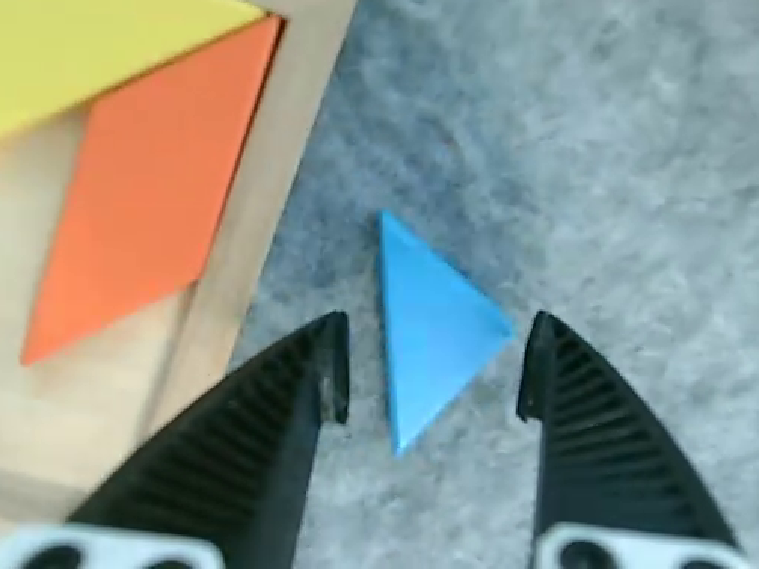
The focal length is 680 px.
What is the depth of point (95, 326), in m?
0.118
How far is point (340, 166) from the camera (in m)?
0.129
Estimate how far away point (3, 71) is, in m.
0.110
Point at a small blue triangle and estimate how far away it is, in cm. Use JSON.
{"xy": [432, 325], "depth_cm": 13.0}
